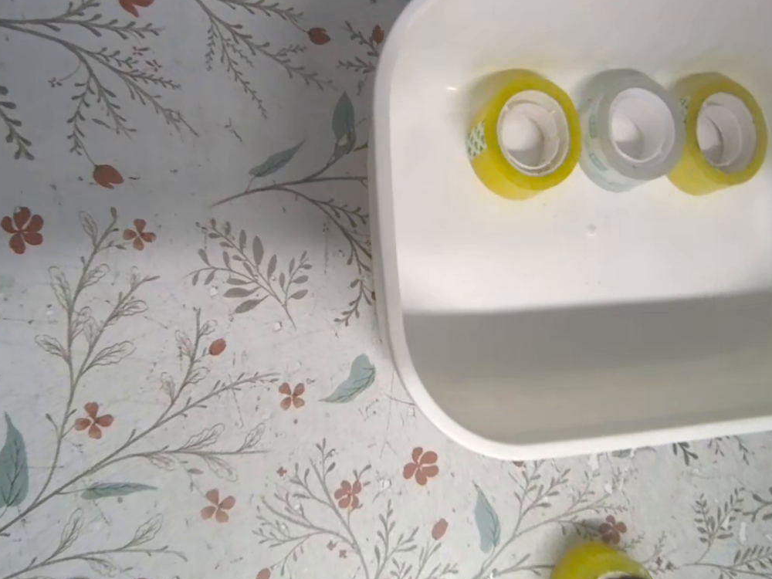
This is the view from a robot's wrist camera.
- the boxed yellow roll near [525, 142] width (real) (metres): 0.05
- the boxed yellow roll near [525, 142] depth value (metres): 0.25
